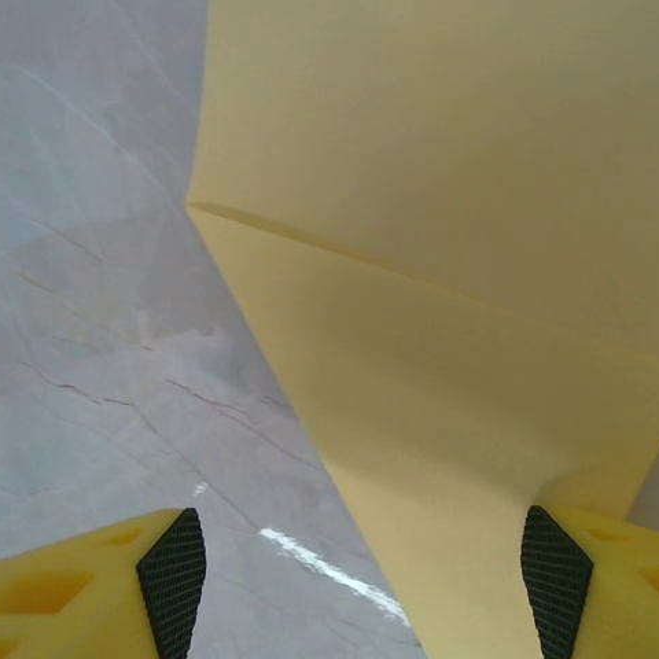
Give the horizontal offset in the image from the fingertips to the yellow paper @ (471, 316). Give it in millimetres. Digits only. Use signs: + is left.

-18

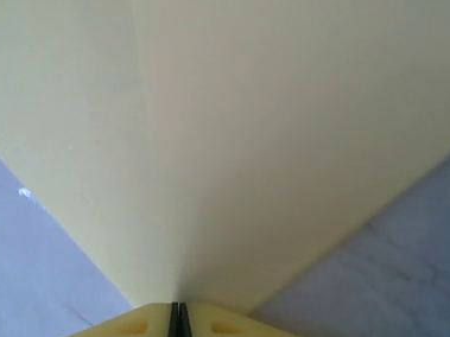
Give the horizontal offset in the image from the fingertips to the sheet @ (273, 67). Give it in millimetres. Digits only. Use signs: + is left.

-14

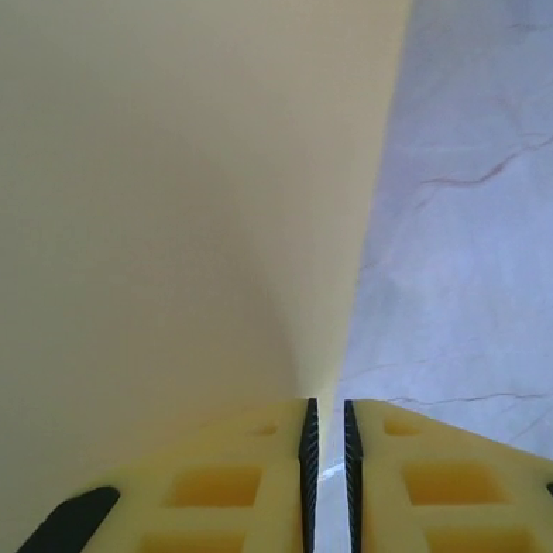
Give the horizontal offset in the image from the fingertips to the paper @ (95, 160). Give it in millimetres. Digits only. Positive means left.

+34

